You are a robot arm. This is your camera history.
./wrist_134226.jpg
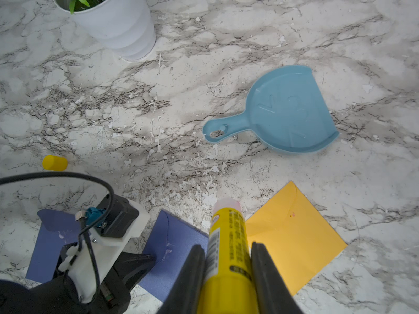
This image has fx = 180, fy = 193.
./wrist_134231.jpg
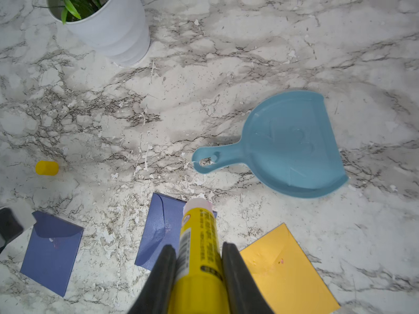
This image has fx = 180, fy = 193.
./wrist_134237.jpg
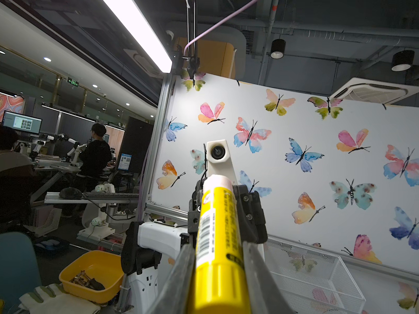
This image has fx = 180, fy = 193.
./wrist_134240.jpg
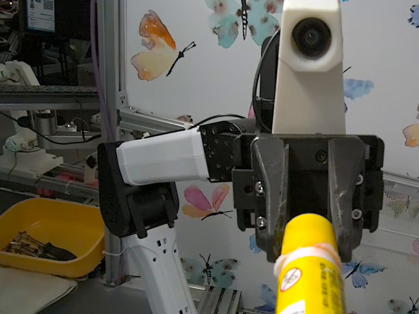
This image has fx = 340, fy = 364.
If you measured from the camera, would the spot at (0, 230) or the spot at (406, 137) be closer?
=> the spot at (406, 137)
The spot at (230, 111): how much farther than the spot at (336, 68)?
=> about 0.532 meters
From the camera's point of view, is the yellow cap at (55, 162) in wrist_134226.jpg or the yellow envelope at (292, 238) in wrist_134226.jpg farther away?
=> the yellow cap
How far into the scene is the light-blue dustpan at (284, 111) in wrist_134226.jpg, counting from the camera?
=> about 0.287 meters
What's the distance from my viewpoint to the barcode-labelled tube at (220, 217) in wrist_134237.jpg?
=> about 0.092 meters
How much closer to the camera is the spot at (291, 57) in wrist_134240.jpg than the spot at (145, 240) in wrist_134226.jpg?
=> 0.126 meters
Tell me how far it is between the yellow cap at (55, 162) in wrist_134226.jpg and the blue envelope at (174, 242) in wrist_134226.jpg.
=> about 0.260 meters
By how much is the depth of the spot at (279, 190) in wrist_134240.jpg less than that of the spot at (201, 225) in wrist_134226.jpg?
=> 0.112 meters
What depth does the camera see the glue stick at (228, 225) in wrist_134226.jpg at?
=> about 0.097 meters
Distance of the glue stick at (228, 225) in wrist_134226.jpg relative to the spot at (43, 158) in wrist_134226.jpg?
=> about 0.400 meters
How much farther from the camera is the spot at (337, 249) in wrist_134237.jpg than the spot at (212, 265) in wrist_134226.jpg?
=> 0.544 meters
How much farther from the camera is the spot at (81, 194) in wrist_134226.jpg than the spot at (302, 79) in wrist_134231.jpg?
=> 0.051 meters
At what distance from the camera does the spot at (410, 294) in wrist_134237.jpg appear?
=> about 0.566 meters
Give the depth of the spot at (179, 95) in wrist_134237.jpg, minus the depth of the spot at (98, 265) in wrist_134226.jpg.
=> 0.541 meters
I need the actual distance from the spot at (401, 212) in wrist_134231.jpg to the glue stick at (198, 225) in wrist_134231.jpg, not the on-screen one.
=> about 0.296 meters
